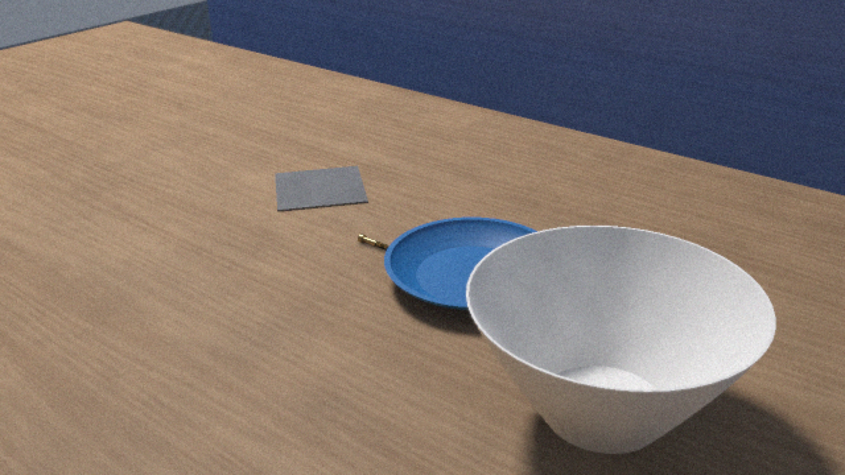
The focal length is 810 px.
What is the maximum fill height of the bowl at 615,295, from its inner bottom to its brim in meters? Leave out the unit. 0.079
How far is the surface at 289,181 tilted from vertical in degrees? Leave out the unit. 90
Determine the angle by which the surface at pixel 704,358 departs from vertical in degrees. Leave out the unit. 31
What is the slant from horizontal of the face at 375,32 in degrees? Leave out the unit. 90
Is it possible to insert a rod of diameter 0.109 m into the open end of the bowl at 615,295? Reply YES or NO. YES
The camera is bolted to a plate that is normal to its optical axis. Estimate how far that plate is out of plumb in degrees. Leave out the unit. 29
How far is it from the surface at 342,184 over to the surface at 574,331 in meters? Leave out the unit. 0.338
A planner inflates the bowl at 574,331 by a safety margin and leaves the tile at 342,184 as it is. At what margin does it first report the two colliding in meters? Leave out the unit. 0.267
